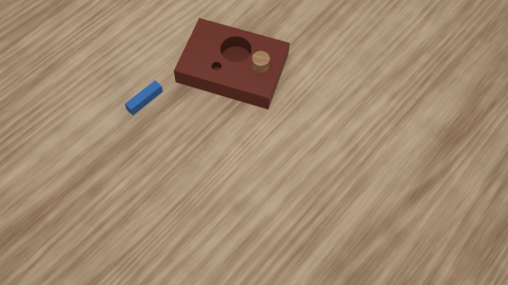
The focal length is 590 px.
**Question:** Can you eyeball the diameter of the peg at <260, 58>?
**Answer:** 3 centimetres

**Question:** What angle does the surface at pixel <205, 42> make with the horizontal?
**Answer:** 0 degrees

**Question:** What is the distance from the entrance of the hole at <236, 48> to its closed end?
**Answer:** 3 centimetres

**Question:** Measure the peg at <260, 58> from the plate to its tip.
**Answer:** 2 centimetres

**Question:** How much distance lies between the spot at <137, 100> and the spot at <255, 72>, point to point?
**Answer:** 18 centimetres

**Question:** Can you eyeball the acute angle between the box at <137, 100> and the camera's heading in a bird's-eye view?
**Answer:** 41 degrees

